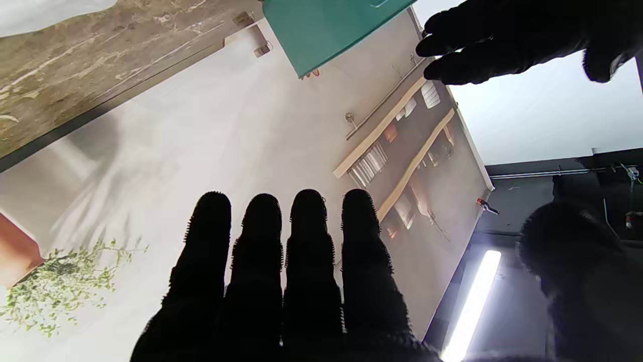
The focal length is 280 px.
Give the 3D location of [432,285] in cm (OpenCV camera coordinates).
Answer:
(44.1, 38.7, 100.4)

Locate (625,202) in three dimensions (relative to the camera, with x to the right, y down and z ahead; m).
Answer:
(2.619, 0.193, 2.244)

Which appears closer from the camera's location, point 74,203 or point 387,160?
point 74,203

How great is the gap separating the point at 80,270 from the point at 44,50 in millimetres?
412

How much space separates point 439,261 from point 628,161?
7.909 feet

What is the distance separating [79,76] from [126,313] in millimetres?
437

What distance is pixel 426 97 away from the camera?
1049 millimetres

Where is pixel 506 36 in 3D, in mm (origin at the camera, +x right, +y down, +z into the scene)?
(151, -111, 212)

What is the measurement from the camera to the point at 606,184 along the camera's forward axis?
2.332 metres

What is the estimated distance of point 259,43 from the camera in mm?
698

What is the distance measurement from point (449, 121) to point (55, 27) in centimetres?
122.3

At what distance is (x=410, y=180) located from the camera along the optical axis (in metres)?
0.970

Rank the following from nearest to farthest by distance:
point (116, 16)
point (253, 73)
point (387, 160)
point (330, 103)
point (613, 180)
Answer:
1. point (116, 16)
2. point (253, 73)
3. point (330, 103)
4. point (387, 160)
5. point (613, 180)

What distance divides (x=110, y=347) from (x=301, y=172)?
534 millimetres

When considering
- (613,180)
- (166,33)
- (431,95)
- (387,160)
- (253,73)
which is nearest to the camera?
(166,33)

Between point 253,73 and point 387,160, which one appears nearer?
point 253,73

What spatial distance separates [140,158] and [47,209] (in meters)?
0.165

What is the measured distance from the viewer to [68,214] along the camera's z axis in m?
0.470

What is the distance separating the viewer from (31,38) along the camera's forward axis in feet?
0.680

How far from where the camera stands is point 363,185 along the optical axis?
0.844 metres

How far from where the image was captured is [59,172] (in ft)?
1.521

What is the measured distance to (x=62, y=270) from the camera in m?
0.466

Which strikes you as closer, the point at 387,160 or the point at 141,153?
the point at 141,153
